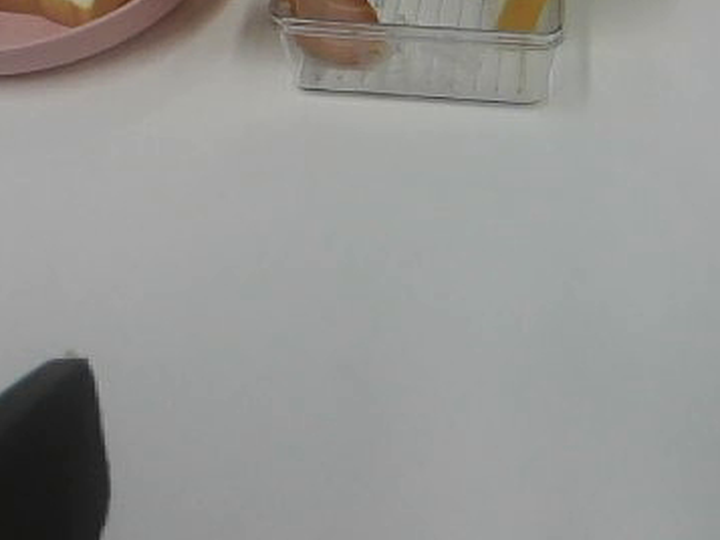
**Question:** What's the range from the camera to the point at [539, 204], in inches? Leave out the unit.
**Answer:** 16.7

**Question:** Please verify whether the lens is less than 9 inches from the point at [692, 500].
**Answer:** Nope.

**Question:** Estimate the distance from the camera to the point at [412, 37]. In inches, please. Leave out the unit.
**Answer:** 16.9

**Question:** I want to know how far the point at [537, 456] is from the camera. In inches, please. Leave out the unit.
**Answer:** 14.2

